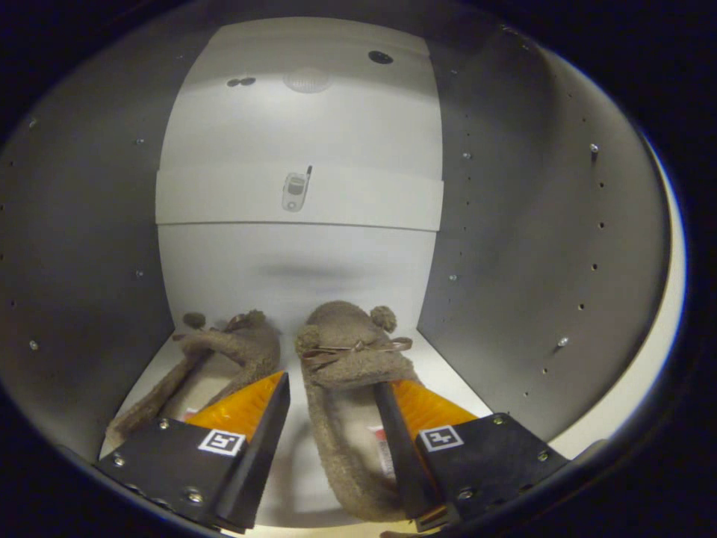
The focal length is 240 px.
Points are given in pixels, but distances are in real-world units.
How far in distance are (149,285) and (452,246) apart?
34.6cm

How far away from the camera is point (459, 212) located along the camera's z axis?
0.835 feet

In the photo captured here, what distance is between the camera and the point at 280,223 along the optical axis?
244 millimetres

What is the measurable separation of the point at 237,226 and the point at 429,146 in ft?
0.832

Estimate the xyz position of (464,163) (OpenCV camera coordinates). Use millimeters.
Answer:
(122, -136, 234)

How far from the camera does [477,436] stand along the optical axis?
61mm

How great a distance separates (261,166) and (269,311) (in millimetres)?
189

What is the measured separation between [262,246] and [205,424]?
0.211 meters

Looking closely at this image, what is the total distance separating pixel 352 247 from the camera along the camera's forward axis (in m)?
0.275

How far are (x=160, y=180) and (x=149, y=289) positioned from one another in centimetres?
14.0

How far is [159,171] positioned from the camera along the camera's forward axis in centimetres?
18.0

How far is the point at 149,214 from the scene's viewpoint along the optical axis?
182 mm

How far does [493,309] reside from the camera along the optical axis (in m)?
0.204

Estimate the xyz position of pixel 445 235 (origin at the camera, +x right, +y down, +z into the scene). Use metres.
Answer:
(0.106, -0.048, 0.283)

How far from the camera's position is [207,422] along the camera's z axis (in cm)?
6.9

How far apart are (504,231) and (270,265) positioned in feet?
0.786

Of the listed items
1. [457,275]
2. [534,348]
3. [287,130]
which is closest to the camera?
[534,348]

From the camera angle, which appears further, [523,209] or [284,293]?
[284,293]

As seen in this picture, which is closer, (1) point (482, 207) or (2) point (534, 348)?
(2) point (534, 348)

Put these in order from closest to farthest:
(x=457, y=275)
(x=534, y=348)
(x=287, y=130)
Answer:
1. (x=534, y=348)
2. (x=287, y=130)
3. (x=457, y=275)

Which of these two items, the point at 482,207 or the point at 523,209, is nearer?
the point at 523,209

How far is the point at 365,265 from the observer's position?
286mm

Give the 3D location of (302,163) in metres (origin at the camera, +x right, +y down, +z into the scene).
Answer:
(-0.056, -0.128, 0.230)
